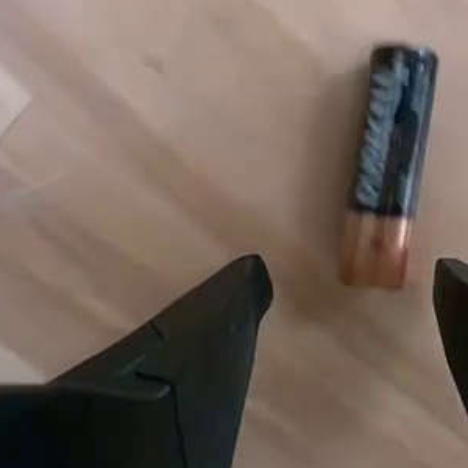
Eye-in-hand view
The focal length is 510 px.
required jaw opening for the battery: 1.2 cm
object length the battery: 4.7 cm
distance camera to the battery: 9.9 cm
